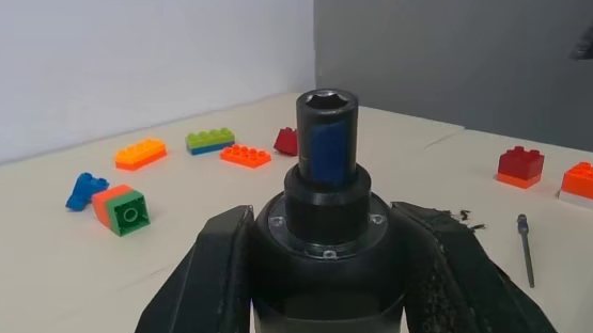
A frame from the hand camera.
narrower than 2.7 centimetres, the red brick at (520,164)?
no
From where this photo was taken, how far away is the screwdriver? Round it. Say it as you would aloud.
eight centimetres
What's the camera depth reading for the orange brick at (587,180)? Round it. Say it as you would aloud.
thirty-seven centimetres
